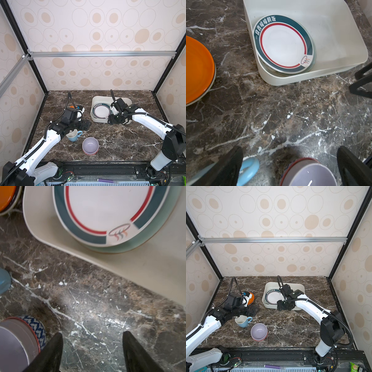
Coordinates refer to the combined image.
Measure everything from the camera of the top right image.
How far do you have to raise or lower the gripper, in its own frame, to point straight at the lilac bowl seen at <309, 174>, in centimetres? Tell me briefly.
=> Roughly 14.6 cm down.
Is the lilac bowl seen at <309, 174> sitting left or right of the fingertips? Tell me briefly.
=> Easy: right.
The plastic bin seen at <343, 67>, left of the hand or right of it? Answer in a sentence.
=> It's right for the plastic bin seen at <343, 67>.
What's the along-axis gap between the gripper tips and the plastic bin seen at <343, 67>, in centimetres? Tell me briefly.
=> Around 23.6 cm forward.
How far up or down in the gripper frame must the TCP shift to be aligned with the plastic bin seen at <343, 67>, in centimetres? Answer in a sentence.
=> Offset is 1.4 cm up.
Tell me the distance from the viewpoint to the lilac bowl seen at <309, 174>. In centimetres, please. Tell me briefly.
=> Approximately 21.2 cm.
